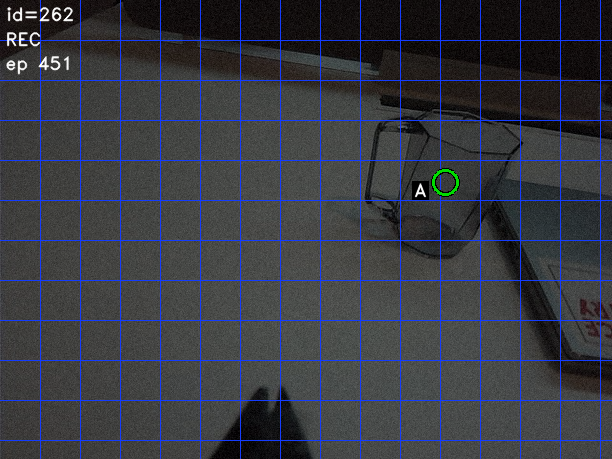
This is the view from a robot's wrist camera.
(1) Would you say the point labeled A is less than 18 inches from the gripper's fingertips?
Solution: Yes
